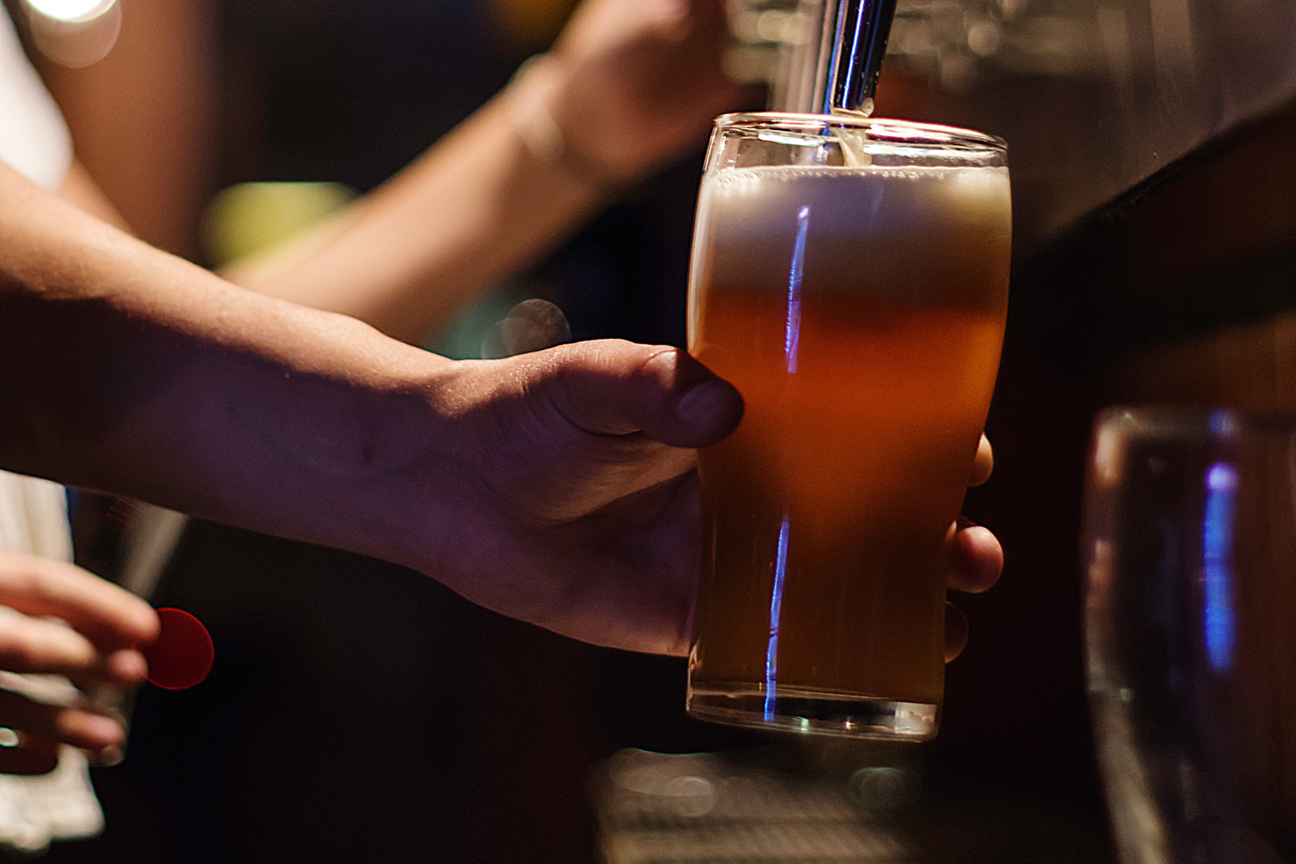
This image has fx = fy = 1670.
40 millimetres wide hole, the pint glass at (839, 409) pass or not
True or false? False.
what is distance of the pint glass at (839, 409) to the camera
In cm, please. 44.6
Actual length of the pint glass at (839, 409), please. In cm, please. 16.7
